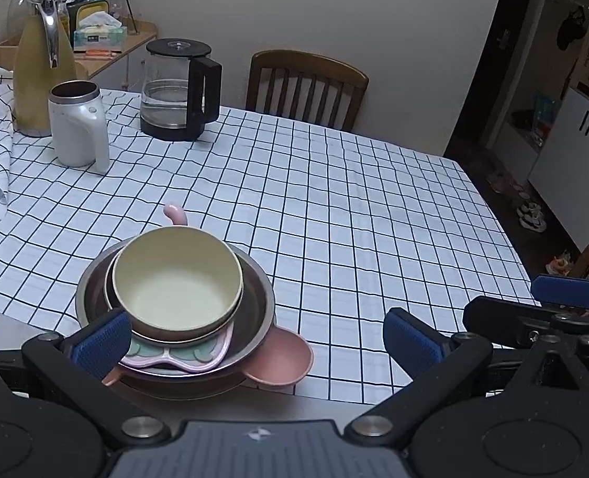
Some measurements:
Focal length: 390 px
[request] Which is farther away in this picture, the metal bowl seen at (252, 314) or the yellow thermos jug seen at (43, 79)?
[reply] yellow thermos jug
[request] What's the camera depth reading for the white mug seen at (79, 126)? Report lengths in meters. Number only.
[reply] 0.53
[request] In this photo, does the pink-and-green shaped plate seen at (179, 356) lie less than 0.19 m from the point the shot was taken from?
[reply] No.
[request] From the camera, how far is the checked tablecloth seen at (341, 204)? Report lengths in meters. Number only.
[reply] 0.68
[request] Guess how far the cream bowl seen at (179, 283) is from the lens. Report lengths in meters. Number only.
[reply] 0.36
